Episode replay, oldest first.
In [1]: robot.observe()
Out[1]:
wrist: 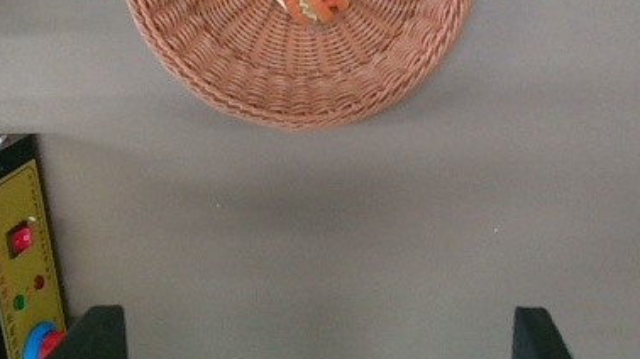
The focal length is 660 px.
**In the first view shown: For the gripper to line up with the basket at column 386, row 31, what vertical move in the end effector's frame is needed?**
The basket at column 386, row 31 is 1.9 inches up.

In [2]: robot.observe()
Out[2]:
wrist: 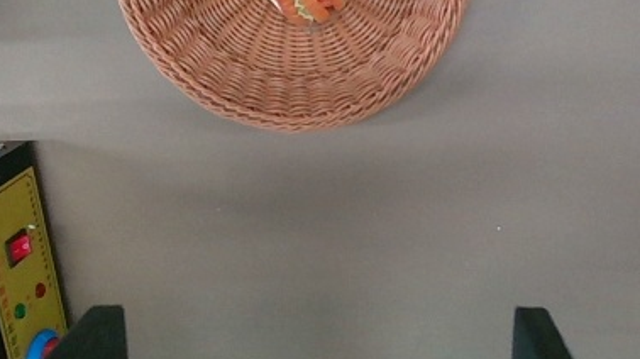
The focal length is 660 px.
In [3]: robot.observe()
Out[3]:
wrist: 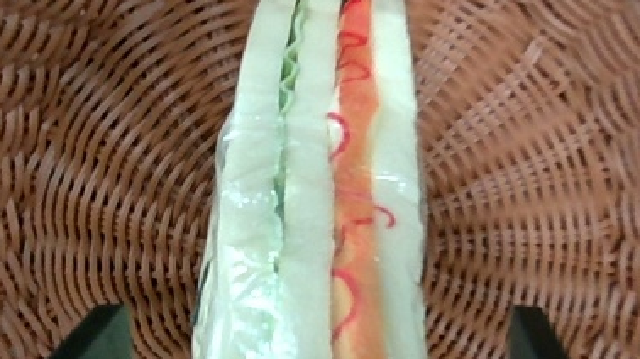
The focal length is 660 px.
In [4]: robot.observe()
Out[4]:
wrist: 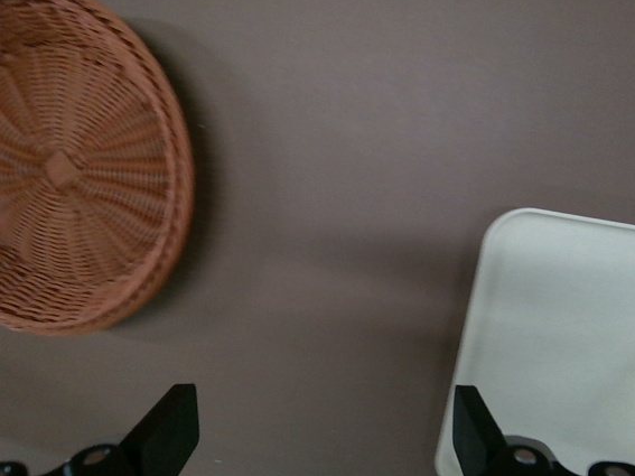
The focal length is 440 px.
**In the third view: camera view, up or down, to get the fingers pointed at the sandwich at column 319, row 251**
Shift up, then it points at the sandwich at column 319, row 251.

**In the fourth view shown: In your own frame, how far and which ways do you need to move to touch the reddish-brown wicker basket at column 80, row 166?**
9.6 inches to the left, 3.5 inches up and 9.9 inches forward to get there.

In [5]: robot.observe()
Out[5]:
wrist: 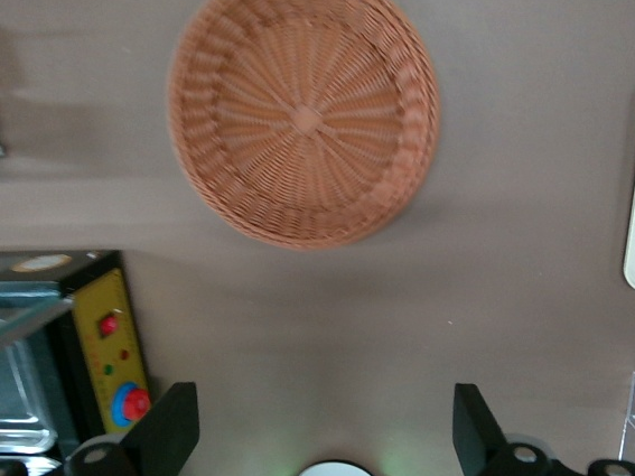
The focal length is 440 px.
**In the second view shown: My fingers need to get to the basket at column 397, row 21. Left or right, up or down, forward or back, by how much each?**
1.4 inches to the right, 2.3 inches up and 16.8 inches forward to reach the basket at column 397, row 21.

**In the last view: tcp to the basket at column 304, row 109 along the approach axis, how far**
It's 14.6 inches.

